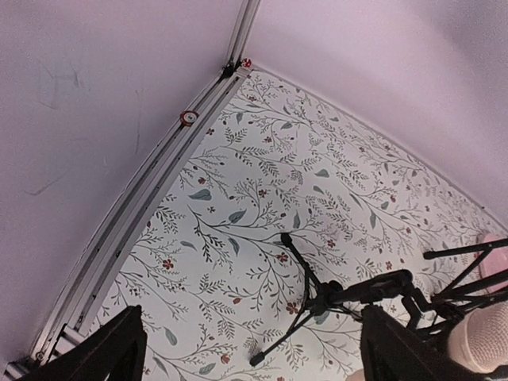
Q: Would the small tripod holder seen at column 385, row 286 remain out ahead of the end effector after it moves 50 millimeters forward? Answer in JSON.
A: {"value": true}
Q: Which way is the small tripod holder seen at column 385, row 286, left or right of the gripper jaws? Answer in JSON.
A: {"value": "right"}
